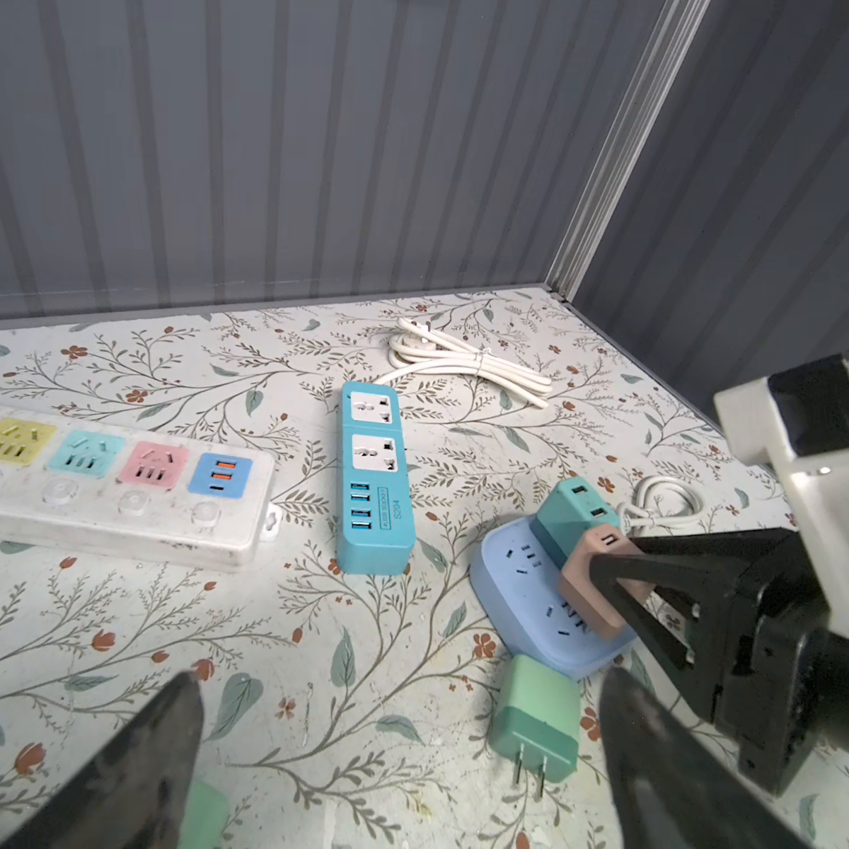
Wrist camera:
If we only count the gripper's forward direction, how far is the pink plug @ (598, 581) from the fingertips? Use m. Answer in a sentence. Looking down the gripper's axis, the fingertips are behind the pink plug @ (598, 581) by 0.134 metres.
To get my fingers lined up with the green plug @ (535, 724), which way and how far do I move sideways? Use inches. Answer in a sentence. Measured sideways from the fingers, the position of the green plug @ (535, 724) is 2.9 inches to the right.
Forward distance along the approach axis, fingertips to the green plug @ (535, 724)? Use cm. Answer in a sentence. Along where the gripper points, the separation between its tips and the green plug @ (535, 724) is 9.8 centimetres.
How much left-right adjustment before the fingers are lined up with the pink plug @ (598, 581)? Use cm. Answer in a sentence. Lining my fingers up with the pink plug @ (598, 581) takes a sideways move of 11.0 centimetres to the right.
